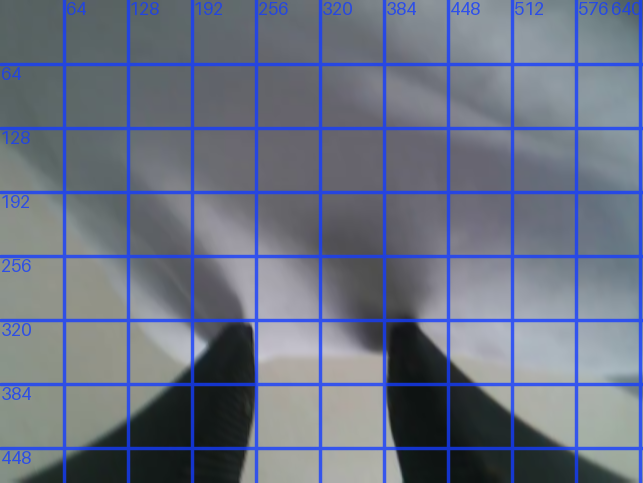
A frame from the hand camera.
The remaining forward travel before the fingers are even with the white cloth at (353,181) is 0.036 metres.
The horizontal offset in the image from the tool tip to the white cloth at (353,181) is 0.010 metres right.
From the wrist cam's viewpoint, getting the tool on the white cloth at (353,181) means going up.
